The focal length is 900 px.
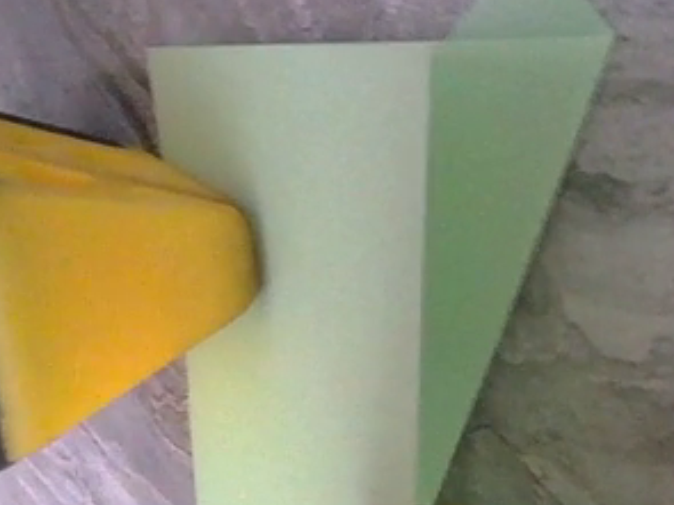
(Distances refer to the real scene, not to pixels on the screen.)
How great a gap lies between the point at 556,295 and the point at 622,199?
0.55 inches

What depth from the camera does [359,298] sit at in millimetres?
110

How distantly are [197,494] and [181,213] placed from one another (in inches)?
2.58

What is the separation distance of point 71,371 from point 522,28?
0.068 metres

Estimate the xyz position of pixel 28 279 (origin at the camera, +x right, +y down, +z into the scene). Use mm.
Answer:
(-37, 3, 107)

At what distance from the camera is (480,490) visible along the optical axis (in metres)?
0.111

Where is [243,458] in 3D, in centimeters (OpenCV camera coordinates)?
(-1.5, 3.2, 14.3)

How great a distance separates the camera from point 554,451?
0.101m

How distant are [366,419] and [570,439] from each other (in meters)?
0.026

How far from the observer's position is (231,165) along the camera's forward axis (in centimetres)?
12.7

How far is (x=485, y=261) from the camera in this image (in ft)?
0.319

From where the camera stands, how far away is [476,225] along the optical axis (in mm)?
96

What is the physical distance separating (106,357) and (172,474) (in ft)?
0.224

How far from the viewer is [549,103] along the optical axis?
0.290 ft

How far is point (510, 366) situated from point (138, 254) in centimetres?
4.9

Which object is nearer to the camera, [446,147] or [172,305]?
[446,147]

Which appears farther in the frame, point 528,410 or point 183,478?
point 183,478

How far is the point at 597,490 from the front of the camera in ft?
0.321

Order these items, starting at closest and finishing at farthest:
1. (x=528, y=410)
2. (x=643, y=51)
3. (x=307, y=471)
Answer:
(x=643, y=51), (x=528, y=410), (x=307, y=471)

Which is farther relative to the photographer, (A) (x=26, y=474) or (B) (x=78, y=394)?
(A) (x=26, y=474)

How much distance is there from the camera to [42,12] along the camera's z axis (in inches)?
6.73

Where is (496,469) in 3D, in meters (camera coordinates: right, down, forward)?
(0.019, 0.026, 0.108)

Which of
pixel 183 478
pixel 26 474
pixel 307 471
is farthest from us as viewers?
pixel 26 474
